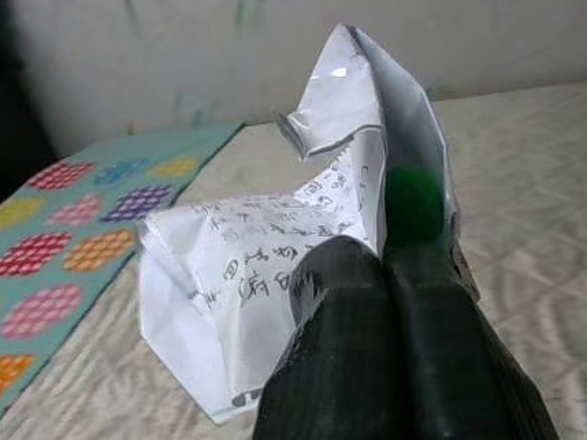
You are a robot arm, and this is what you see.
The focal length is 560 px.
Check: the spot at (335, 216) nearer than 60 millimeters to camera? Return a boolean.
False
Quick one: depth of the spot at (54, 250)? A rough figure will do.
Estimated at 1046 millimeters.
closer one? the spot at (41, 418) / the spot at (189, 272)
The spot at (189, 272), by the look of it.
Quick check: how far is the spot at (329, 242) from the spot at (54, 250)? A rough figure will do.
Just about 1041 millimeters.
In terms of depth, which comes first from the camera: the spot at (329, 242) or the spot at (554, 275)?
It looks like the spot at (329, 242) is nearer.
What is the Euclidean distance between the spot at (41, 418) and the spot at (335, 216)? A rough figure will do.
I get 659 millimeters.
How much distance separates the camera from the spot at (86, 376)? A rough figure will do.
It's about 715 millimeters away.
